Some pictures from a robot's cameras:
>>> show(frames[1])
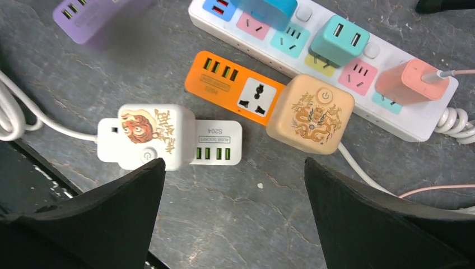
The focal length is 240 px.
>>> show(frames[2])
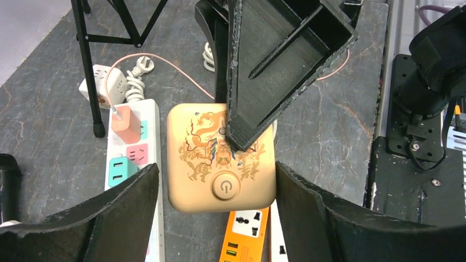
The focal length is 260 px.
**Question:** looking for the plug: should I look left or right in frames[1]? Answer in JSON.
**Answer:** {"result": "right"}

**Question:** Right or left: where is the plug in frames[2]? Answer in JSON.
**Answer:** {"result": "left"}

